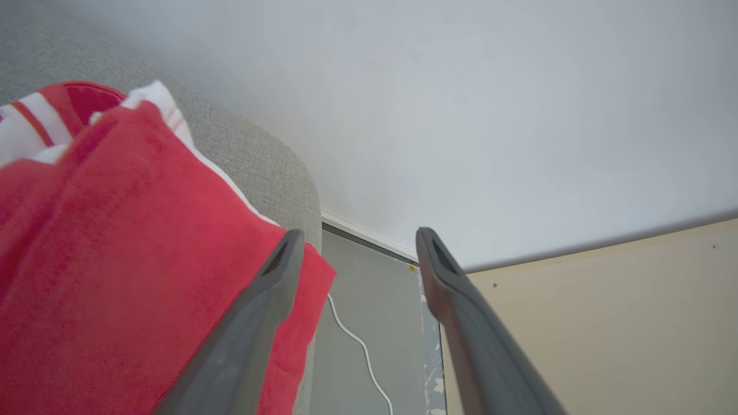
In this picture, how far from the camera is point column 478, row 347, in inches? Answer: 3 in
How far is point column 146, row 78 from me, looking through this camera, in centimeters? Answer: 21 cm
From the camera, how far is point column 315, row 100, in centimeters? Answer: 36 cm
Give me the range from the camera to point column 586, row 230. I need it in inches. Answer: 24 in
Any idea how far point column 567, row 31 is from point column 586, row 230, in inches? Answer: 19 in
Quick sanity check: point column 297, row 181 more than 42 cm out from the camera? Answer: Nope
